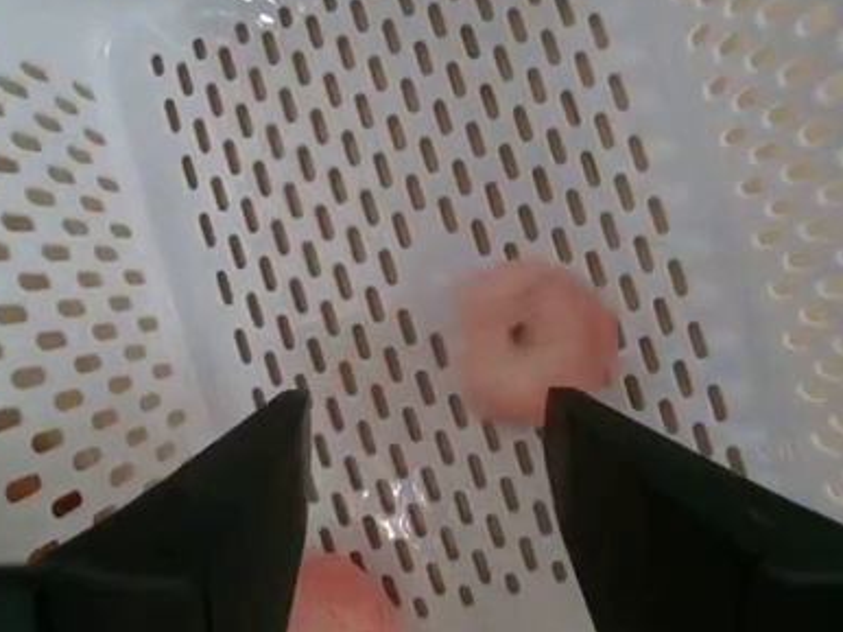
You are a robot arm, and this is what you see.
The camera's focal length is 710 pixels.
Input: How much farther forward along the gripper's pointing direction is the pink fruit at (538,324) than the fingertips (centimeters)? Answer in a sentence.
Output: The fingertips would draw even with the pink fruit at (538,324) after a forward move of 5.0 cm.
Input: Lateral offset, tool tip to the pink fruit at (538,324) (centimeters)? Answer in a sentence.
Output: The sideways correction needed to align the end effector with the pink fruit at (538,324) is 2.7 cm right.
